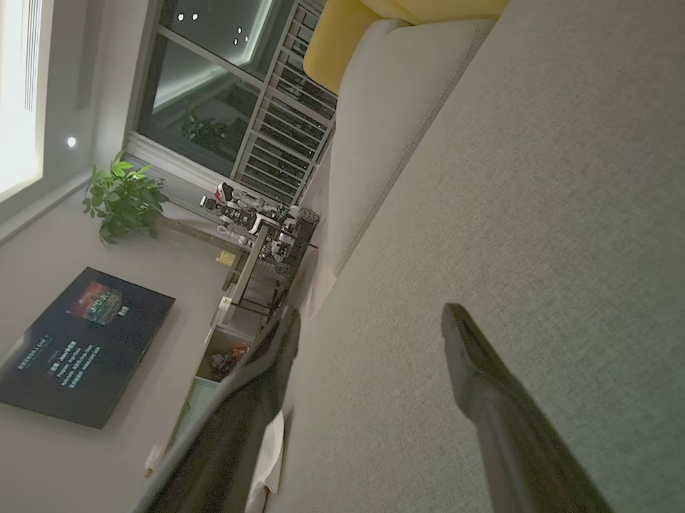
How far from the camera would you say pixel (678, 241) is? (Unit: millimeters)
128 mm
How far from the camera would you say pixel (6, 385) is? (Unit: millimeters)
2142 mm
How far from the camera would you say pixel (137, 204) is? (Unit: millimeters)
3622 mm
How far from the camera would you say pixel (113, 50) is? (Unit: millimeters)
3528 mm
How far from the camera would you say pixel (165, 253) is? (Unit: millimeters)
3704 mm
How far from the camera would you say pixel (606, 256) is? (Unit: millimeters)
152 mm
